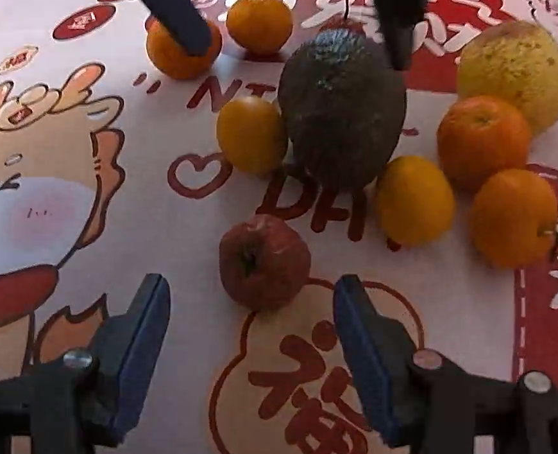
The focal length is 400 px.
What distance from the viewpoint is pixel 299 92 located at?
143 millimetres

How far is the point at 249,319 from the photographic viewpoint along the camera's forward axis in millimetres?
140

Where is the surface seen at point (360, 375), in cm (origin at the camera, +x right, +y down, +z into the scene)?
(2.1, 3.8, 9.3)

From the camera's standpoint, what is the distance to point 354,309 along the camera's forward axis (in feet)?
0.340

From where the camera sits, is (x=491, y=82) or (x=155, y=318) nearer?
(x=155, y=318)

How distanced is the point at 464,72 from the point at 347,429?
6.89 inches

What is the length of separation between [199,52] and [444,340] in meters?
0.161

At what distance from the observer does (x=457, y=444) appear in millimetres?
57

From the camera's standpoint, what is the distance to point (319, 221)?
0.537 ft

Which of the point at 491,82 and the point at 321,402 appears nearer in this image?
the point at 321,402

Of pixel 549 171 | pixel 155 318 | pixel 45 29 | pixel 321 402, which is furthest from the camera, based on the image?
pixel 45 29

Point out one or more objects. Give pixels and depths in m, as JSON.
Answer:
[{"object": "wrinkled red fruit", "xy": [264, 262], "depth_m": 0.125}]

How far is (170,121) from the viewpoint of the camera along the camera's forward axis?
0.198 metres

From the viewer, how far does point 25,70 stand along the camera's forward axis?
0.236 meters

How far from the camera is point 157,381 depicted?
0.127m

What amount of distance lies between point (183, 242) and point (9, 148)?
133 mm

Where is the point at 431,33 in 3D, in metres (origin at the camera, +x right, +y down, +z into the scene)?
(0.118, -0.140, 0.253)

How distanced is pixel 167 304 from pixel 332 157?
0.247ft
